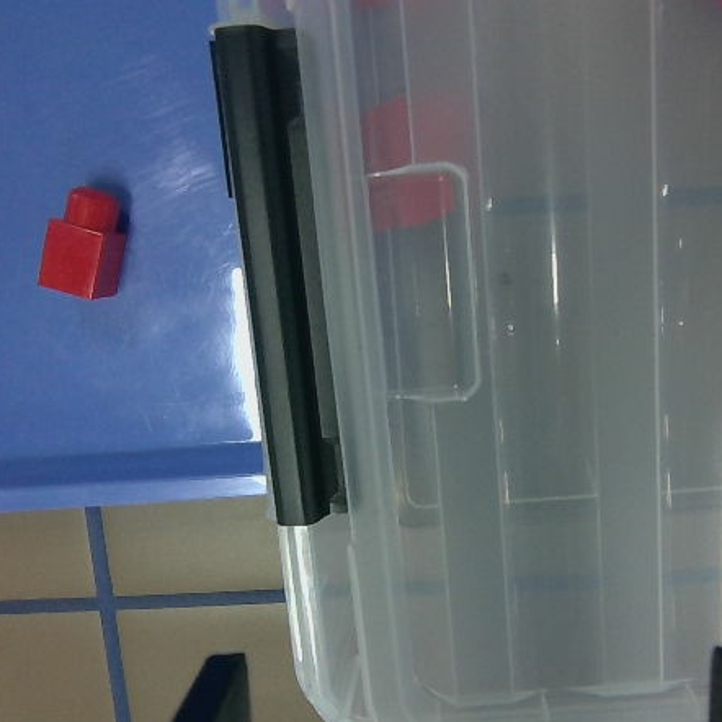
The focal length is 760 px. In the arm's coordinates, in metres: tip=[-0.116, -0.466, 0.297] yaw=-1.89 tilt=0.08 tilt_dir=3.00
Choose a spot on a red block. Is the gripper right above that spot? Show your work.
Red block: at (82, 252)
Where the gripper would land: (433, 396)
Error right in the image ≈ -0.190 m
Error up in the image ≈ 0.089 m
Image right, in the arm's axes = (cos(yaw), sin(yaw)) = (cos(-1.89), sin(-1.89)) = (-0.314, -0.949)
Image up, in the arm's axes = (-sin(yaw), cos(yaw)) = (0.949, -0.314)
Move = error right * image right + error up * image up = -0.190 * (-0.314, -0.949) + 0.089 * (0.949, -0.314) = (0.144, 0.152) m
New position = tip + move = (-0.116, -0.466) + (0.144, 0.152) = (0.028, -0.314) m
Distance to move = sqrt(0.144^2 + 0.152^2) = 0.209 m
Lined up (within 0.02 m)? 0.209 >= 0.02, so no
